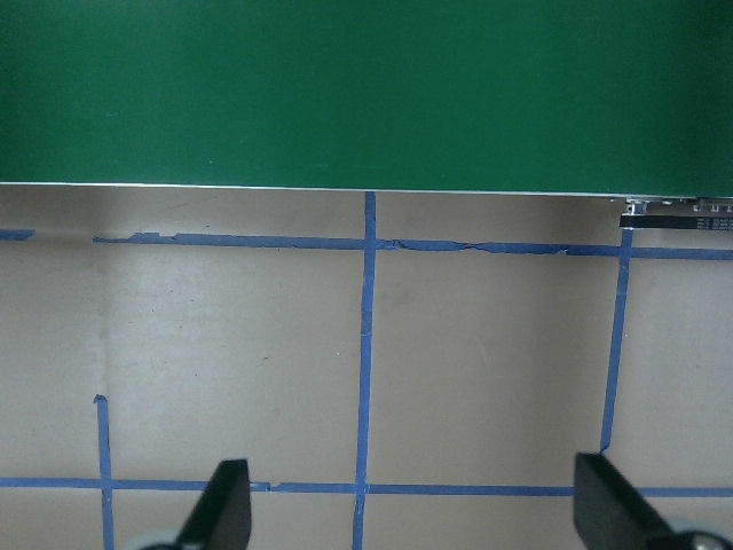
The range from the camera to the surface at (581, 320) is 504 mm.
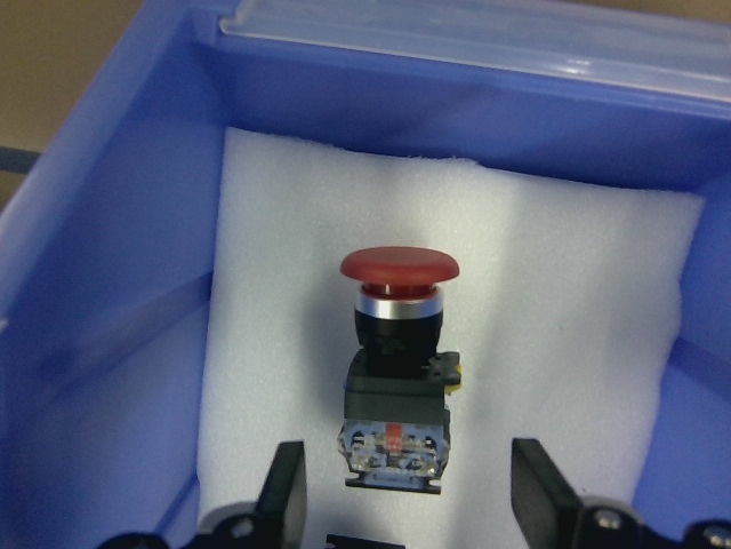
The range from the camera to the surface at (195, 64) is 153 mm.
